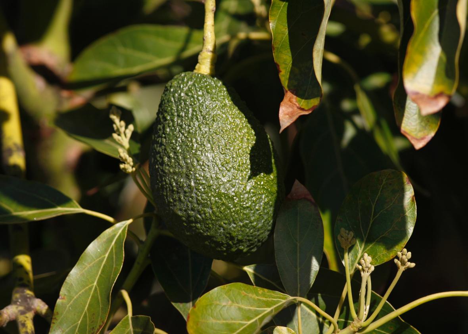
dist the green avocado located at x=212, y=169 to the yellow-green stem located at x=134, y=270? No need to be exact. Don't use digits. Eight centimetres
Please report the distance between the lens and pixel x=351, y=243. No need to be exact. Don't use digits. Thirty-eight centimetres
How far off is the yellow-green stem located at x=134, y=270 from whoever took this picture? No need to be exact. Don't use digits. Forty-three centimetres
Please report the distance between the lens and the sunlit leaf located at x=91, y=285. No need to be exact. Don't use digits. Forty centimetres
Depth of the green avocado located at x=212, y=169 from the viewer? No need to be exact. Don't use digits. Thirty-eight centimetres
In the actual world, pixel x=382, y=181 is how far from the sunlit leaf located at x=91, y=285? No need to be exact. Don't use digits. Sixteen centimetres
